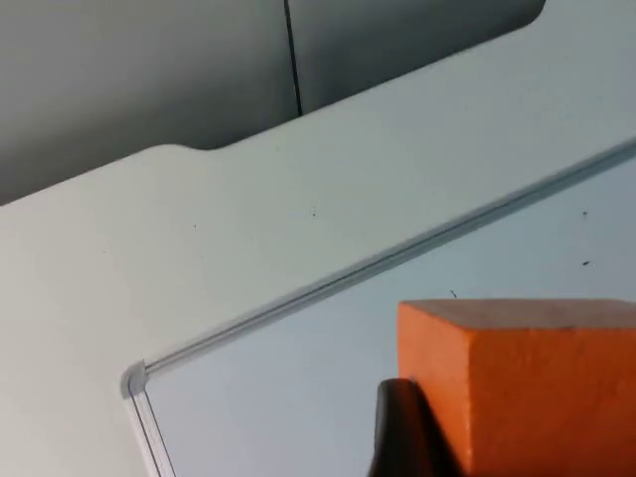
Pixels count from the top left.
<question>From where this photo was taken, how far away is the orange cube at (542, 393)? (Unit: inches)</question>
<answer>3.5 in</answer>
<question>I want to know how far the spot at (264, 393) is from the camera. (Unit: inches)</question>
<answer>18.9 in</answer>
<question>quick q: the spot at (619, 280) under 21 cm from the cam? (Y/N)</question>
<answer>N</answer>
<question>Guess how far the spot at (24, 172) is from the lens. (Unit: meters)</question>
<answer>0.604 m</answer>
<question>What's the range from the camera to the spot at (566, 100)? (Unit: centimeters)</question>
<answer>57.1 cm</answer>
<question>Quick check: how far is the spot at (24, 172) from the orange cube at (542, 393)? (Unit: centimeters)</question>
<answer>61.6 cm</answer>
